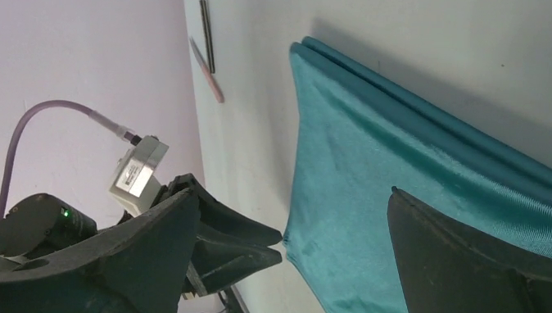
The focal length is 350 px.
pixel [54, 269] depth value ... 6.9 cm
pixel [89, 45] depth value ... 75.0 cm
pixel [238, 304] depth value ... 72.3 cm
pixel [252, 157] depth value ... 49.0 cm
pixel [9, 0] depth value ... 67.9 cm
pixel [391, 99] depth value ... 20.1 cm
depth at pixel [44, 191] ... 79.9 cm
